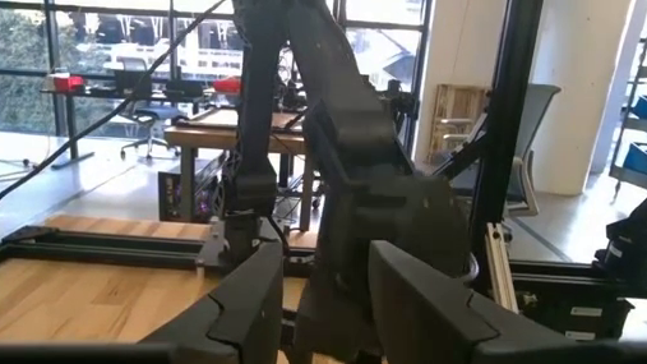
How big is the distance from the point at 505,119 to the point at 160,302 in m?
0.529

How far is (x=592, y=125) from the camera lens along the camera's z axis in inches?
156.66

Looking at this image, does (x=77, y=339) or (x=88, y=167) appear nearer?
(x=77, y=339)

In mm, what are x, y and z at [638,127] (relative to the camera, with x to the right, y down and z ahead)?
(2934, -513, 4065)

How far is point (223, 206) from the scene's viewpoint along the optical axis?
604mm

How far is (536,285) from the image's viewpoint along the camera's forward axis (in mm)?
654

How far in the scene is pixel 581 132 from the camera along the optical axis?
400.7 cm

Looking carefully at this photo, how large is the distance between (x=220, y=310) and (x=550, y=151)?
4.577m

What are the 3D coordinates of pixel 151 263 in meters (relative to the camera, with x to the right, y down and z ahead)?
(-0.270, 0.128, 0.626)

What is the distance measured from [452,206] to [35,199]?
3.654 metres

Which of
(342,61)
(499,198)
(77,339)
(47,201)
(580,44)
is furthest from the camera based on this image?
(580,44)

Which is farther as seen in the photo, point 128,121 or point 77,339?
point 128,121

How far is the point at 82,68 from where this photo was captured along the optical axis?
4082 mm

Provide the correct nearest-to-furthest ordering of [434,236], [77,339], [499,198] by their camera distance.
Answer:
[434,236] → [77,339] → [499,198]

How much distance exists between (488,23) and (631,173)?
1934 millimetres

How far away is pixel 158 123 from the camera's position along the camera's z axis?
4320 mm

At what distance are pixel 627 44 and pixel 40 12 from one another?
5682 mm

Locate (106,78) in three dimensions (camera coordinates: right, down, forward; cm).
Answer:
(-216.4, -103.1, 395.2)

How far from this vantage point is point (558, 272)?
0.684 m

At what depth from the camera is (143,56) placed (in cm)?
404.4

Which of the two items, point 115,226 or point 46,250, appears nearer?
point 46,250

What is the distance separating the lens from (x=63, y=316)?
1.597 feet

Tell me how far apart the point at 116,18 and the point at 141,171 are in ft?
5.055
